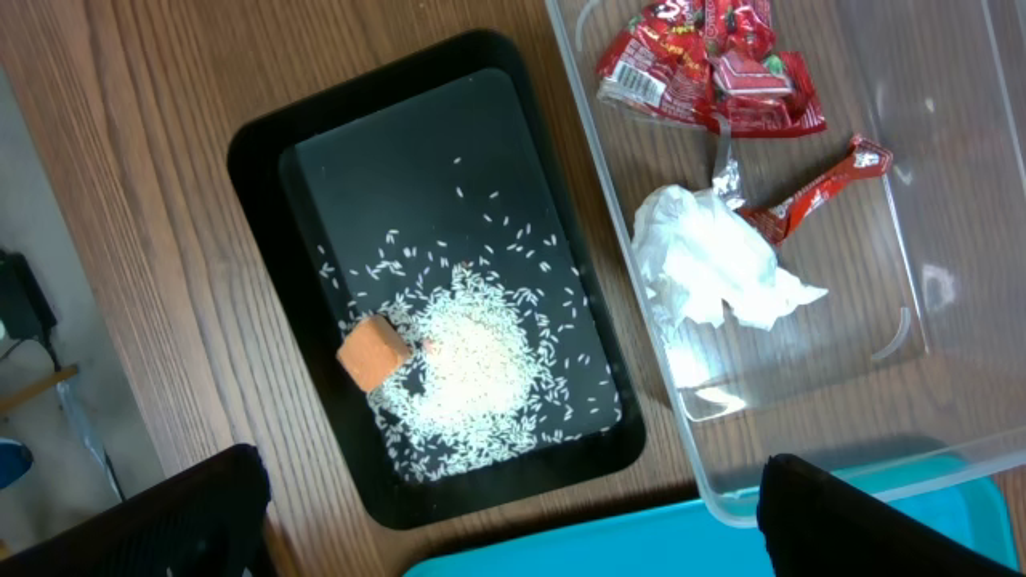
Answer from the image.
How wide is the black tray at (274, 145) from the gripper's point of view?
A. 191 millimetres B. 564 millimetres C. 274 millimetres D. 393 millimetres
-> A
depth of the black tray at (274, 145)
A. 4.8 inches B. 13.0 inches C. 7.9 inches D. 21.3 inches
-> B
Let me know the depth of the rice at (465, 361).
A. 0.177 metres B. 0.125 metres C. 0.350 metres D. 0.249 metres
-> C
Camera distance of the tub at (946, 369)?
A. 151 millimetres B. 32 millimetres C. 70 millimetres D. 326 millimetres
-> D
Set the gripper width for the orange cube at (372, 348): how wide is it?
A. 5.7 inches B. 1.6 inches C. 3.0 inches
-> B
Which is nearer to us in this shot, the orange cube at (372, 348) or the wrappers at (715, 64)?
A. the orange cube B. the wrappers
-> B
